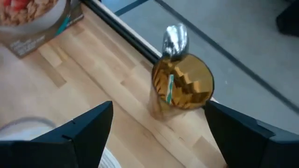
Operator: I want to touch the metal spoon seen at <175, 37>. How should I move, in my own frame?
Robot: 1.0 in to the right, 1.7 in up and 5.2 in forward to reach the metal spoon seen at <175, 37>.
